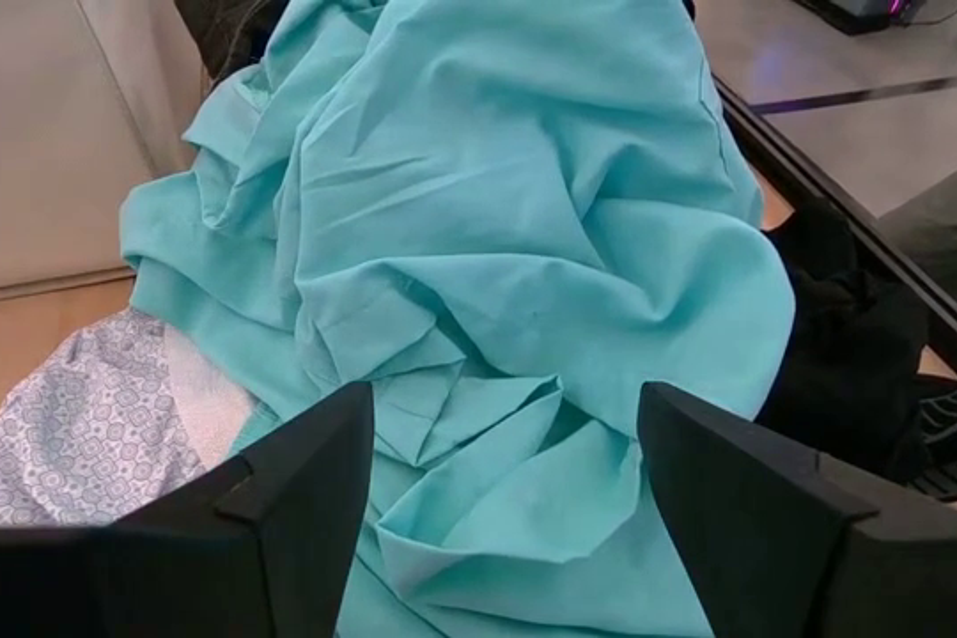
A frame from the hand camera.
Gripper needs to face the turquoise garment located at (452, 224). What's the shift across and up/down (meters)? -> left: 0.010 metres; up: 0.014 metres
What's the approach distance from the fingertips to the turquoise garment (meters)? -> 0.119 metres
